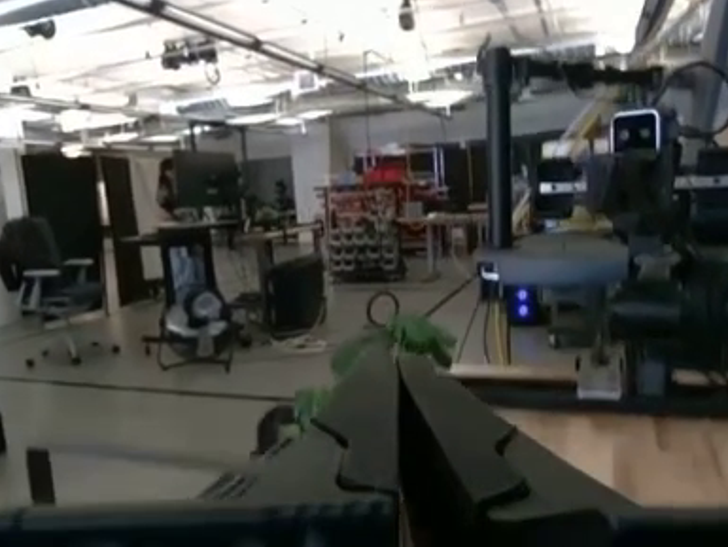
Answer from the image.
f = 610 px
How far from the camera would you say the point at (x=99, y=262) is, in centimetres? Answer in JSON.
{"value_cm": 354.5}
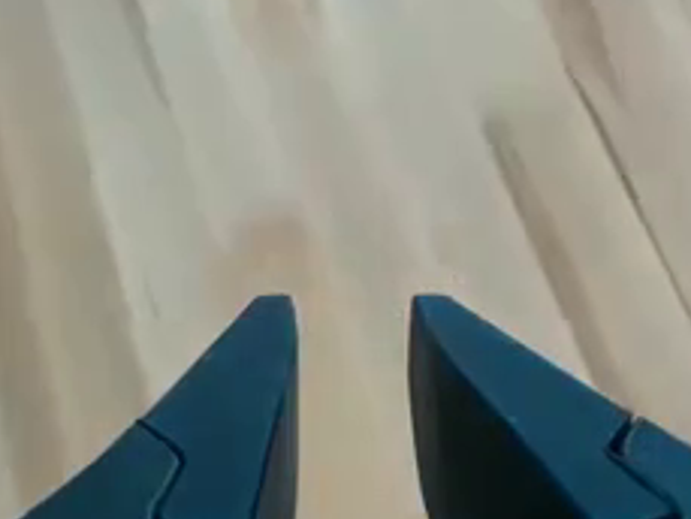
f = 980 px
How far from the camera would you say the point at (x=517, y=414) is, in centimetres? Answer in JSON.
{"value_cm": 8.0}
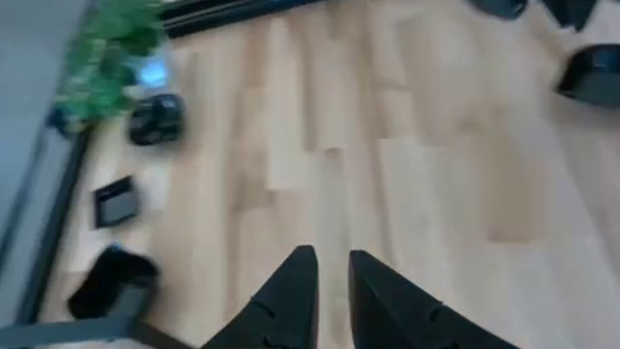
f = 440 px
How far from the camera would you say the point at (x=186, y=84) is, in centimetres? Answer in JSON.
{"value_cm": 64.0}
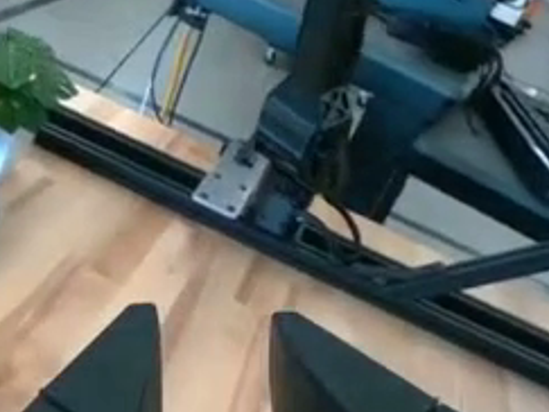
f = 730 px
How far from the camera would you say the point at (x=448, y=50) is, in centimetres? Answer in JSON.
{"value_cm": 107.7}
